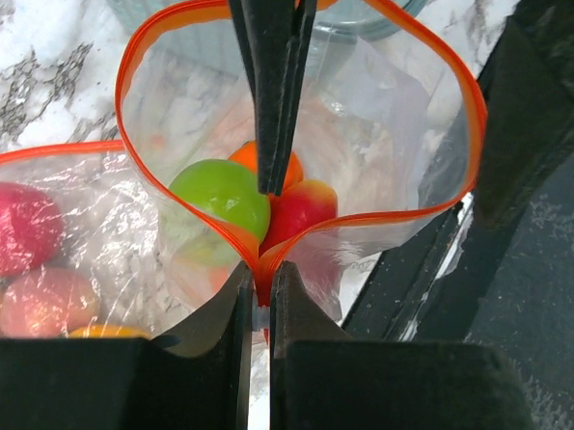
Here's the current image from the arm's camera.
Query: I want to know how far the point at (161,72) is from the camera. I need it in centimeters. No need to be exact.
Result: 40
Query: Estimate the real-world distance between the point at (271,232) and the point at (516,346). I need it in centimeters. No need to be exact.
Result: 33
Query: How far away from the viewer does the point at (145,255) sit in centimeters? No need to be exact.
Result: 37
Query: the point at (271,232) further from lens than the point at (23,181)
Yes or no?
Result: no
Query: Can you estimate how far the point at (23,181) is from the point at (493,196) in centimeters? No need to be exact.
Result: 41
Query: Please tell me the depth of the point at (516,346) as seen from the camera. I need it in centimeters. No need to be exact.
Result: 42
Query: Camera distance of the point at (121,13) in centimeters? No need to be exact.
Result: 35
